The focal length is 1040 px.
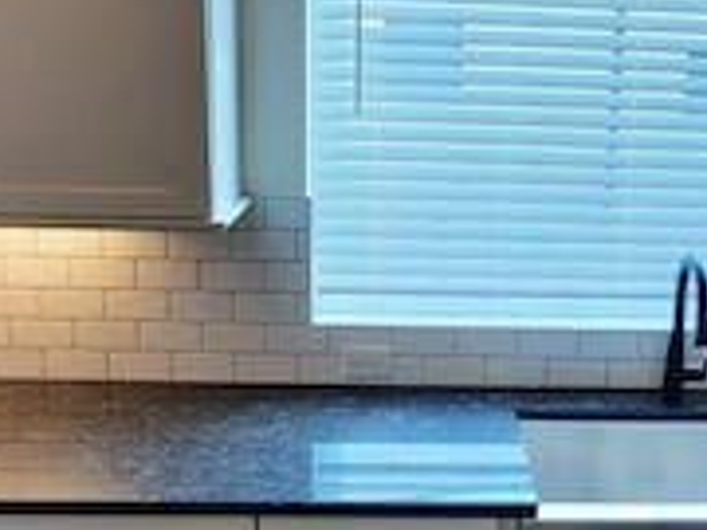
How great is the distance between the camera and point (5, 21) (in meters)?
1.98

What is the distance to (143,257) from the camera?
239 centimetres

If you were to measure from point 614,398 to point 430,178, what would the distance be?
2.18 ft

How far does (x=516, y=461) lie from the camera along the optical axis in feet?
6.50

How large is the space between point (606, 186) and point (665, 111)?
0.70 feet

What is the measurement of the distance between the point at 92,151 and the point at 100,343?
58 cm

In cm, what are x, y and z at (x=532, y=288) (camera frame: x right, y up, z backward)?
(43, -6, -240)

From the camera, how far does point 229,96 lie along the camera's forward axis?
86.2 inches

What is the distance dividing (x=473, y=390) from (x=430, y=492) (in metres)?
0.59

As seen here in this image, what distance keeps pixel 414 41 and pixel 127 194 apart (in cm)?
71

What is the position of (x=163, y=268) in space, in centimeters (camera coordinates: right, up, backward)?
(-41, -1, -240)

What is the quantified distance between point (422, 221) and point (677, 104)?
636 mm

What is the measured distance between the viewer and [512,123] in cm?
231

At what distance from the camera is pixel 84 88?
78.7 inches

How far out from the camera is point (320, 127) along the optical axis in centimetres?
235

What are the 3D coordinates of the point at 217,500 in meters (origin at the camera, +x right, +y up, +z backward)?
(-0.23, -0.41, -1.84)

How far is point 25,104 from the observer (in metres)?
2.01

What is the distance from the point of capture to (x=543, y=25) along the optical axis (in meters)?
2.25
